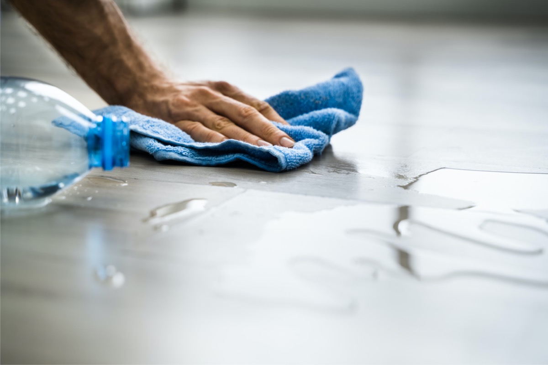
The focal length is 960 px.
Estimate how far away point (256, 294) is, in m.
0.587
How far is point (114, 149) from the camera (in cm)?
67.7
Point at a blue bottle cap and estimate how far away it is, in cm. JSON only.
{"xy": [109, 143], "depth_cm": 67.7}
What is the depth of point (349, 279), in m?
0.604
